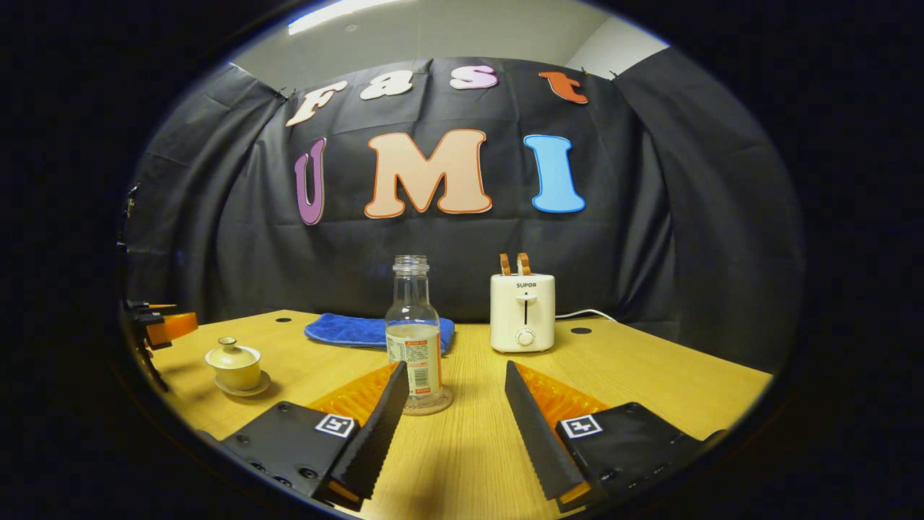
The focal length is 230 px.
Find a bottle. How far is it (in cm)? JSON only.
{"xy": [412, 318], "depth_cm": 22.3}
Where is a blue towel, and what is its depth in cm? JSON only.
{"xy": [338, 329], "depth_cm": 47.2}
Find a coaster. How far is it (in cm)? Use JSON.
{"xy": [441, 405], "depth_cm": 22.7}
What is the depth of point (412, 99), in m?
0.626
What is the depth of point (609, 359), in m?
0.317
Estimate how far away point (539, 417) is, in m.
0.076
